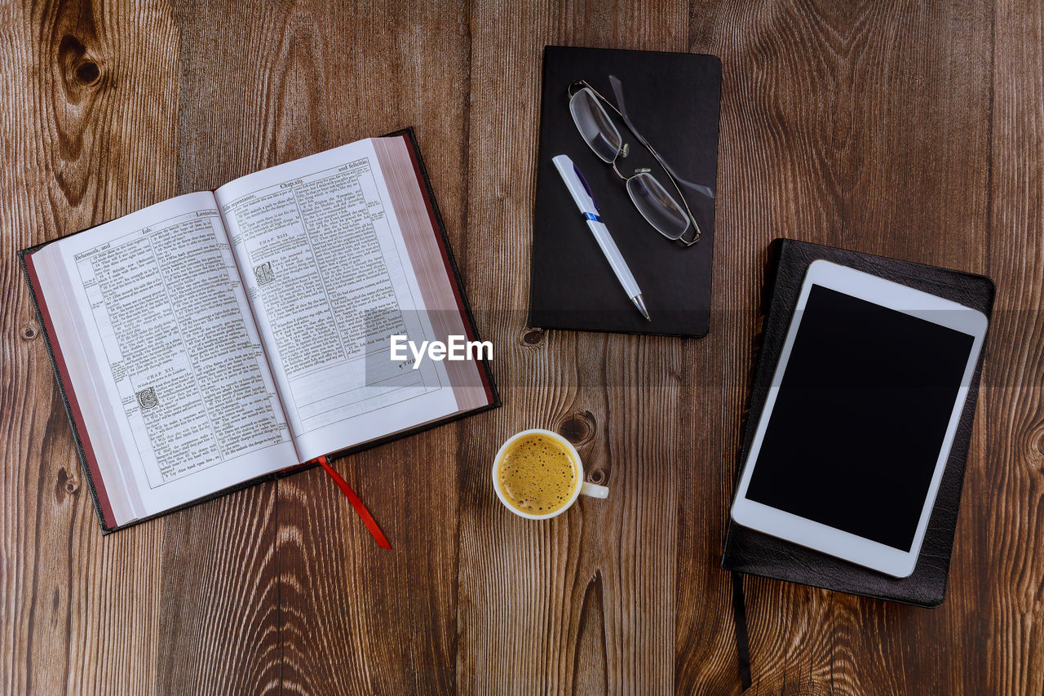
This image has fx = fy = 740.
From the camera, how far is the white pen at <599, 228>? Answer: The distance between the lens and the white pen at <599, 228> is 54.7 cm.
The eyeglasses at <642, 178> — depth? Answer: The scene depth at the eyeglasses at <642, 178> is 55.1 cm.
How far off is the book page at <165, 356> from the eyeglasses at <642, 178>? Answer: The distance from the eyeglasses at <642, 178> to the book page at <165, 356> is 37.2 cm.
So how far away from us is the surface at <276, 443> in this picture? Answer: The distance from the camera to the surface at <276, 443> is 53.8 cm.
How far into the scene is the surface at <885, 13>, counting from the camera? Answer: Looking through the camera, the surface at <885, 13> is about 57.8 cm away.
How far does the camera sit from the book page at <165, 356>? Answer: The book page at <165, 356> lies at roughly 53.9 cm from the camera.
